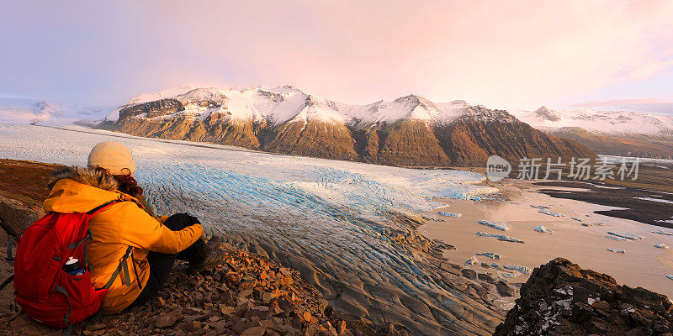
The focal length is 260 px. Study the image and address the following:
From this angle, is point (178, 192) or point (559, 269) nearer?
point (559, 269)

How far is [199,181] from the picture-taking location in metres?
16.6

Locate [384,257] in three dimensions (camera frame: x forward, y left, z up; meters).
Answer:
(9.46, -1.71, -3.23)

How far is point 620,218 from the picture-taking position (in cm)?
2212

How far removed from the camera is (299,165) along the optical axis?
25.3 m

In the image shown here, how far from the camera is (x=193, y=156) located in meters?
26.7

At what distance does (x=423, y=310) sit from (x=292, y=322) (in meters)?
4.89

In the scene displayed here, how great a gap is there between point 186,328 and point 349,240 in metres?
8.09

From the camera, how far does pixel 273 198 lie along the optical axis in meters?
14.7

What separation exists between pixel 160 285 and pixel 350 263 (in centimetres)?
657

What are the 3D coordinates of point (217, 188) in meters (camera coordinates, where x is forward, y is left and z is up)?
(15.51, 7.04, -1.22)

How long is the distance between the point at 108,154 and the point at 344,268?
7.23 m

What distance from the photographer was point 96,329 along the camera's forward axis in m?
2.48

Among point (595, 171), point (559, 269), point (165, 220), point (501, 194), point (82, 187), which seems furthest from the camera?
point (595, 171)

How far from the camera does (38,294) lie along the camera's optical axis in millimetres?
2020

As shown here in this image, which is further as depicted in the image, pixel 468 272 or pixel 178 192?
pixel 178 192

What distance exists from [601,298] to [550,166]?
92.3 metres

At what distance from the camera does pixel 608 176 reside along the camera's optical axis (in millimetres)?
59750

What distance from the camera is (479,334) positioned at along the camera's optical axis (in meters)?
6.27

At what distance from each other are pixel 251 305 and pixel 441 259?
8.92 metres

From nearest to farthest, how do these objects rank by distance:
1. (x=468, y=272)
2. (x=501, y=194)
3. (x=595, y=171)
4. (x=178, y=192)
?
1. (x=468, y=272)
2. (x=178, y=192)
3. (x=501, y=194)
4. (x=595, y=171)

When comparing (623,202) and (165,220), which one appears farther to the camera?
(623,202)

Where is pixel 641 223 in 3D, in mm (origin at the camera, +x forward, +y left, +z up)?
(21078, -24509, -4496)
